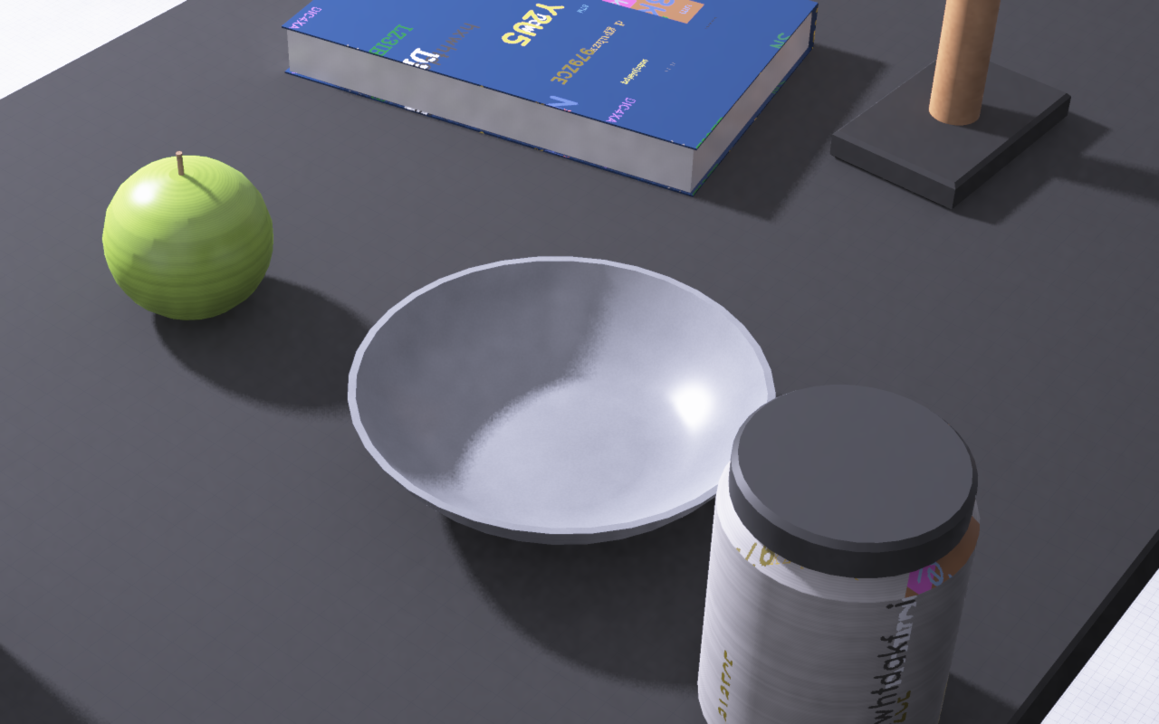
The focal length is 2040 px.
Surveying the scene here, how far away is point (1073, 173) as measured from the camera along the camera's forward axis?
0.96 m

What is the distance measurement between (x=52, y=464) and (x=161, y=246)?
9.7 cm

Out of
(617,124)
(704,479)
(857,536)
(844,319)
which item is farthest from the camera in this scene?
(617,124)

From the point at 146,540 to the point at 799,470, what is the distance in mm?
264

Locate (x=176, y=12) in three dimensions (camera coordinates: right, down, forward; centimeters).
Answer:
(-20.8, -18.1, 105.1)

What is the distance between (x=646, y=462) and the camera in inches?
31.10

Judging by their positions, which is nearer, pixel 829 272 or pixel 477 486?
pixel 477 486

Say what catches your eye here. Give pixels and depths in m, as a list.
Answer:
- book (569, 71): 0.966 m

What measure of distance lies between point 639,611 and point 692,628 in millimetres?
20

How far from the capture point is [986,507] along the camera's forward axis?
782 millimetres

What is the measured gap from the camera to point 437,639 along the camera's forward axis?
722 mm

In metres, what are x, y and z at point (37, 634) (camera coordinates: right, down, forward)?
(-0.191, 0.096, 0.718)

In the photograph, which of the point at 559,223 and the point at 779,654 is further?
the point at 559,223

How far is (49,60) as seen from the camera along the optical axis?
2258 mm

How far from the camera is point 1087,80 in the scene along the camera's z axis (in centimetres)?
102.4

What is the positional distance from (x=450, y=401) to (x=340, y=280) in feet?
0.33

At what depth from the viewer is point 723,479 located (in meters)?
0.65

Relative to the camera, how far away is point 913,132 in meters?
0.96
